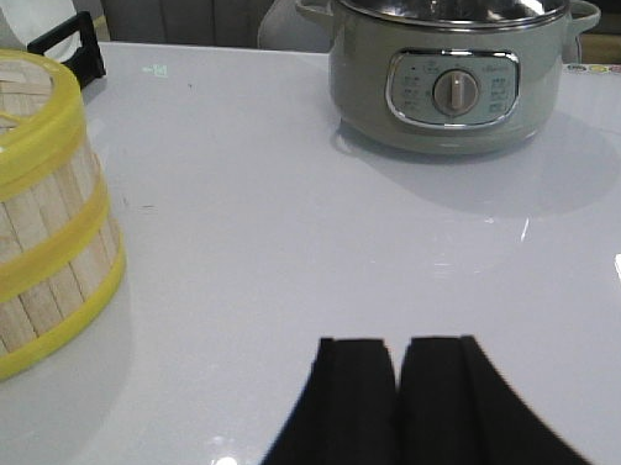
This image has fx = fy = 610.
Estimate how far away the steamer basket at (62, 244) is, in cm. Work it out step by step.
Actual span ≈ 18.8 cm
Edges: (62, 65), (62, 344)
Span in pixels = 344 - 65 = 279 px
Distance from the camera = focal length × actual span / span in pixels = 610 × 18.8 / 279 = 41.1 cm
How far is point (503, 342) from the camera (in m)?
0.41
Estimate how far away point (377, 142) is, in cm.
64.4
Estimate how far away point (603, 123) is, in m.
0.70
